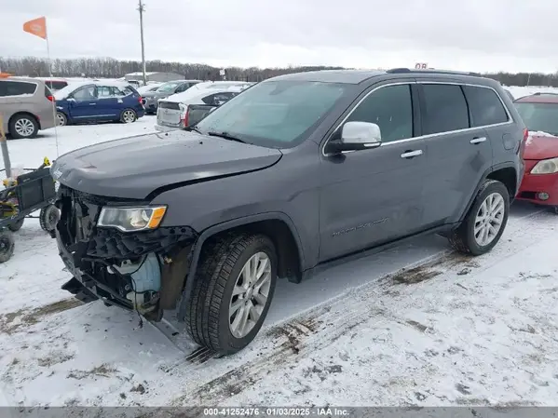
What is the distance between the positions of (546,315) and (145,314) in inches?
125

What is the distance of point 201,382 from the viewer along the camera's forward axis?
283 centimetres

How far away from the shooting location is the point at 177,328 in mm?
3384

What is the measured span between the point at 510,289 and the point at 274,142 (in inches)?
103

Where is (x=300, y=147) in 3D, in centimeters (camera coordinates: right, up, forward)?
(15, 44, 322)

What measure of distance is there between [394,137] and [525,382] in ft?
6.71

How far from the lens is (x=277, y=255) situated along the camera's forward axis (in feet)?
10.8

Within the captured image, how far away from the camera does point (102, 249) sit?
2610mm

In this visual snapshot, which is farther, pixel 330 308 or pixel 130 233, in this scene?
pixel 330 308

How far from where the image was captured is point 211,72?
5929 centimetres

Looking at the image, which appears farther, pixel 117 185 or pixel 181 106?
pixel 181 106

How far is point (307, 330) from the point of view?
3.41 m

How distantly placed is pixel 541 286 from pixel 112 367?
12.4 feet

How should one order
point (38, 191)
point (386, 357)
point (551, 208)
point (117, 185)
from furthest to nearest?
point (551, 208)
point (38, 191)
point (386, 357)
point (117, 185)

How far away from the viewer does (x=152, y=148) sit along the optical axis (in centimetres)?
318

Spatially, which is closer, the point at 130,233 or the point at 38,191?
the point at 130,233

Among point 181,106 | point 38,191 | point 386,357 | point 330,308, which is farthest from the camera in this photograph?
point 181,106

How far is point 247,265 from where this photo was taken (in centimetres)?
297

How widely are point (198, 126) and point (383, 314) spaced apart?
7.50ft

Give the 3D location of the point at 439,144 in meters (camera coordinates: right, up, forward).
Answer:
(1.47, 0.59, 4.16)

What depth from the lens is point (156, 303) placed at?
109 inches

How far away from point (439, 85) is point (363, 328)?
94.8 inches

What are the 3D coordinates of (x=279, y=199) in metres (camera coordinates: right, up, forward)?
(0.00, 0.06, 3.01)
